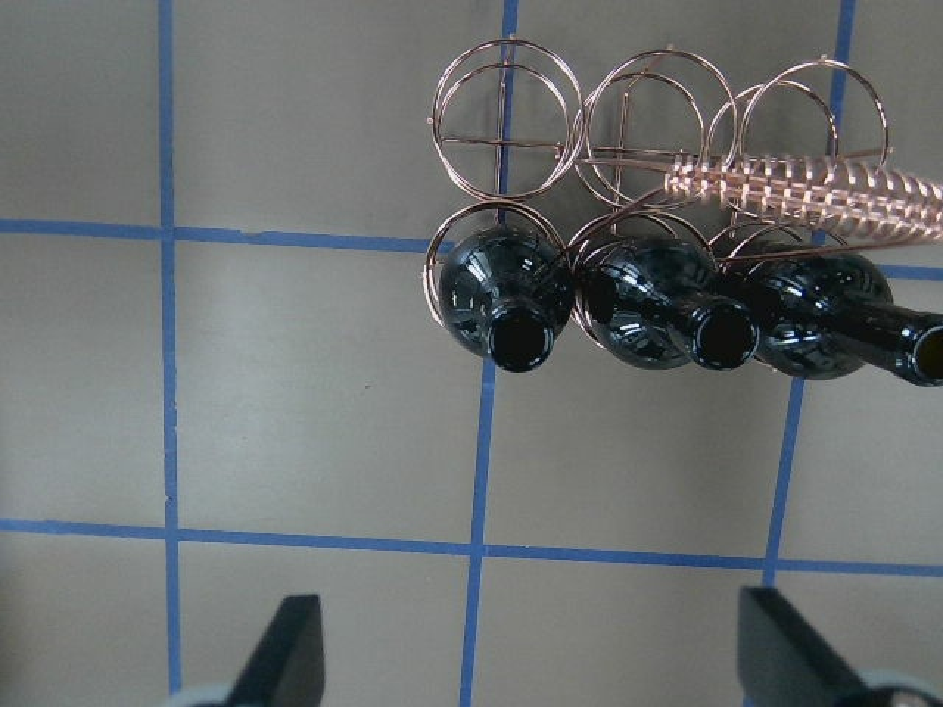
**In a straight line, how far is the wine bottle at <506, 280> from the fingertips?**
195mm

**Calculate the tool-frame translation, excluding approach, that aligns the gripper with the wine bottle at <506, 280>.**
3mm to the right; 74mm up

